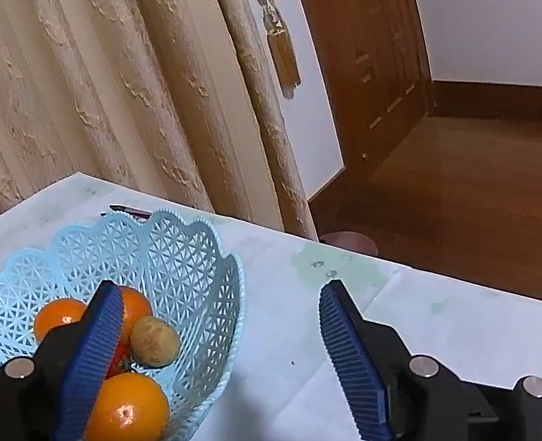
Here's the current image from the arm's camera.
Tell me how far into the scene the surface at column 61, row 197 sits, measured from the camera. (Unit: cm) Roughly 46.6 centimeters
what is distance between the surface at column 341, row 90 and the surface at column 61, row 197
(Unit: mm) Roughly 1229 millimeters
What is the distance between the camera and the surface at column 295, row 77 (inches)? Roughly 47.2 inches
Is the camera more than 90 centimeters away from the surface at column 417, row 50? Yes
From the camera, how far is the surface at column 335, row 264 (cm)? Roughly 24.1 centimeters
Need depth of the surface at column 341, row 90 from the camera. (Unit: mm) Roughly 1468 millimeters
